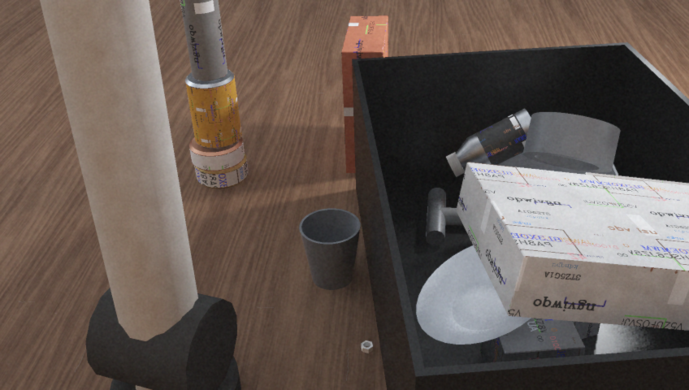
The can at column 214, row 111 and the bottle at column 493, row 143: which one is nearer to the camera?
The bottle, by the look of it.

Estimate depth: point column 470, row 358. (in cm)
About 83.6 centimetres.

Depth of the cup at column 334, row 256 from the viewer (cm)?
The cup at column 334, row 256 sits about 90.9 centimetres away.

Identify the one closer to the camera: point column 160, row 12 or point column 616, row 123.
Should be point column 616, row 123.

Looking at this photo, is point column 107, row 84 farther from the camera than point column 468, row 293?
No.

